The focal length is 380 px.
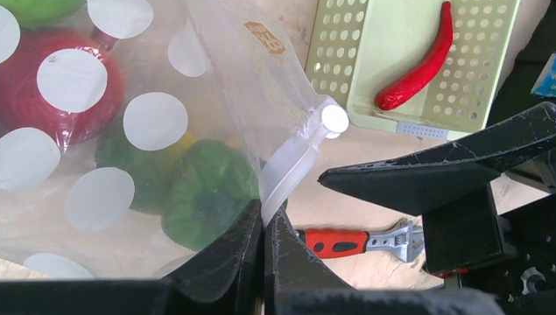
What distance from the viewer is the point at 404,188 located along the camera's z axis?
21.1 cm

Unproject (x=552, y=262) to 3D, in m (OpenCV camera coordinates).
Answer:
(0.133, 0.051, 0.180)

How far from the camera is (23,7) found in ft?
0.575

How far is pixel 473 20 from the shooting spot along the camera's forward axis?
430mm

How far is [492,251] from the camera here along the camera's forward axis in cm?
19.2

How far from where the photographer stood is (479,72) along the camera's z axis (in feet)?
1.387

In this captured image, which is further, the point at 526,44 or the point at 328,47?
the point at 526,44

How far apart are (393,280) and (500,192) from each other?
263 millimetres

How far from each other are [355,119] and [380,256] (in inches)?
10.54

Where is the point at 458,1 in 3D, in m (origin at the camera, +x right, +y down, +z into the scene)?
(0.219, -0.189, 0.444)

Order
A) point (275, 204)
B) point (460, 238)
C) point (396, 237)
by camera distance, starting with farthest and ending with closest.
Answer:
point (396, 237)
point (460, 238)
point (275, 204)

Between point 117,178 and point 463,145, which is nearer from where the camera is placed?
point 117,178

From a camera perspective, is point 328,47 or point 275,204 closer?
point 275,204

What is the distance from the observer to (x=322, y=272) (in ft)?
0.267

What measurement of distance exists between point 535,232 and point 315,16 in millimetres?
265

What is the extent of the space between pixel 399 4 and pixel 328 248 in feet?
0.945

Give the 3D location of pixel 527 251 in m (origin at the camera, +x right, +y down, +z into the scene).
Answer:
(0.128, 0.048, 0.191)

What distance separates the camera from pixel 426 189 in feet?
0.688

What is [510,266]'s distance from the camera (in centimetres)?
19.5

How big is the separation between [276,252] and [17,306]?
0.064 metres

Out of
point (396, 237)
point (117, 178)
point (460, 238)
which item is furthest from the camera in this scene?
point (396, 237)

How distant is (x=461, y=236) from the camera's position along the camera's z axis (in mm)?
211

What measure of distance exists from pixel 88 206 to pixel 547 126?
0.212 metres
